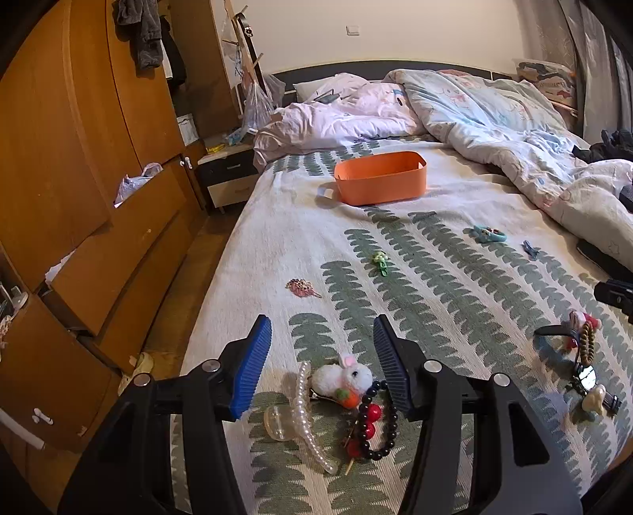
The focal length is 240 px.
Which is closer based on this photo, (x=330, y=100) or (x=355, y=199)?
(x=355, y=199)

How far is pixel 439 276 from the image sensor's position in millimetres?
305

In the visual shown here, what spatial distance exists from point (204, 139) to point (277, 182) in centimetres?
134.6

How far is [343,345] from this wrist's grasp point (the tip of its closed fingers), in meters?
0.145

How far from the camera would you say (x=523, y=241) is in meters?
0.313

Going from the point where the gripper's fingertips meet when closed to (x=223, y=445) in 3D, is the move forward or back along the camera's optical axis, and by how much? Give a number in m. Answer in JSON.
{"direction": "back", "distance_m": 0.085}

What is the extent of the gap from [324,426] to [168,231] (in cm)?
107.2

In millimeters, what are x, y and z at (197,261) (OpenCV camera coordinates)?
(-664, 19, 1239)

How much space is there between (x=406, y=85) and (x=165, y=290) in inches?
58.70

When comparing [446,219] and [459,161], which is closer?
[446,219]

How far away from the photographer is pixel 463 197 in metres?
0.441

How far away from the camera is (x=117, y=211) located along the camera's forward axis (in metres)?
0.612

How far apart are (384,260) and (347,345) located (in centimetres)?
14.5

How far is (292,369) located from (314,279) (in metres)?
0.139

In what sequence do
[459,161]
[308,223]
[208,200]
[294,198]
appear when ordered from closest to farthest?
1. [308,223]
2. [294,198]
3. [459,161]
4. [208,200]

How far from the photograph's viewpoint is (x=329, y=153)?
83.2 centimetres

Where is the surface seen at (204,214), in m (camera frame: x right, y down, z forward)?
(-0.810, -0.312, 1.603)

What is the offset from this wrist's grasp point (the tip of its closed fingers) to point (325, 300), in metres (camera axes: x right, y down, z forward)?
(0.011, 0.020, 0.185)

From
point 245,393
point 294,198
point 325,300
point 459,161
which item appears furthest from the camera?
point 459,161

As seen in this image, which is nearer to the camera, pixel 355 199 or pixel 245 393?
pixel 245 393

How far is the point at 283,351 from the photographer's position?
0.852ft

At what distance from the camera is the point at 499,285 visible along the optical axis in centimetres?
25.2

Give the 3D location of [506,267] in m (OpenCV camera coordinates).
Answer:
(0.263, 0.013, 0.266)

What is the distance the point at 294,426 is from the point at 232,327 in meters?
0.169

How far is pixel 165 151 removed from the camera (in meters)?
1.113

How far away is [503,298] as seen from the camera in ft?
0.776

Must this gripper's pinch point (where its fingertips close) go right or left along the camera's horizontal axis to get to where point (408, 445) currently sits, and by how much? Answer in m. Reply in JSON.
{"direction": "right", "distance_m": 0.080}
